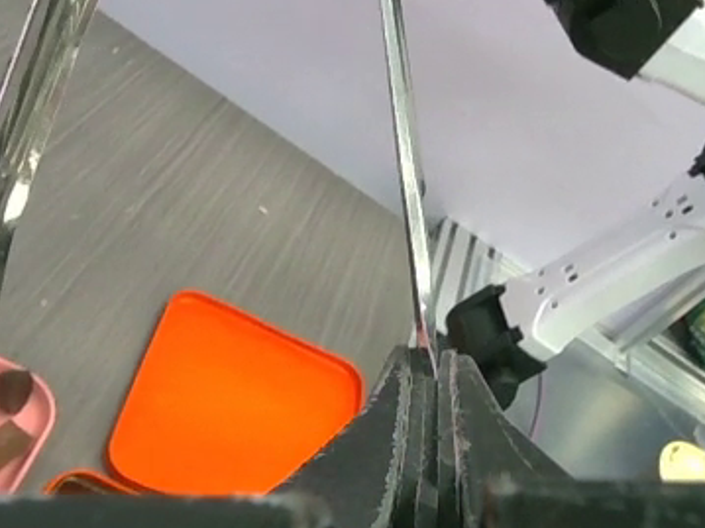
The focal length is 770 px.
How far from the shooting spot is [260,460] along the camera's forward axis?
23.88 inches

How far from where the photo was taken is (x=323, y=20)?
85.6cm

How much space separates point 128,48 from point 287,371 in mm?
415

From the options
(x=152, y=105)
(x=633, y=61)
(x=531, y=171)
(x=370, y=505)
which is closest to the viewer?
(x=370, y=505)

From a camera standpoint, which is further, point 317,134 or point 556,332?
point 317,134

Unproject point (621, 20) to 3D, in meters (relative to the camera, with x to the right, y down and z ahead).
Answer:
(0.133, -0.121, 0.369)

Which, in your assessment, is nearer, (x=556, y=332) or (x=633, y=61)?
(x=633, y=61)

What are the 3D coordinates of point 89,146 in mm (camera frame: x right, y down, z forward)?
(-236, -107, 732)

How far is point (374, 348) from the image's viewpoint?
2.490ft

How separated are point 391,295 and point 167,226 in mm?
242

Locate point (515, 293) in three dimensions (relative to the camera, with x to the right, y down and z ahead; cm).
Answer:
(13.9, 2.5, 64.6)

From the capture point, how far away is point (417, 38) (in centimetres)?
84.1

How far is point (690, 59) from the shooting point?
407mm

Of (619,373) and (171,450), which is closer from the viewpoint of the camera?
(171,450)

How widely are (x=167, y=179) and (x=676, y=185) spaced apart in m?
0.46

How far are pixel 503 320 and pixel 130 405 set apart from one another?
299 mm

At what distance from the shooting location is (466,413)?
0.10 m

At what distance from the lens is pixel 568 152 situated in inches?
34.68

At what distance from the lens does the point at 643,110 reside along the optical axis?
825 mm

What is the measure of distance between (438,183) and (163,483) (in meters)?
0.52

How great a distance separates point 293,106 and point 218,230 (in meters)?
0.24

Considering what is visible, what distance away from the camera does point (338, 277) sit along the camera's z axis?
2.620ft

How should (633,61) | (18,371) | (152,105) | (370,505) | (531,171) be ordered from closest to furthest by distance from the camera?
(370,505) < (633,61) < (18,371) < (152,105) < (531,171)
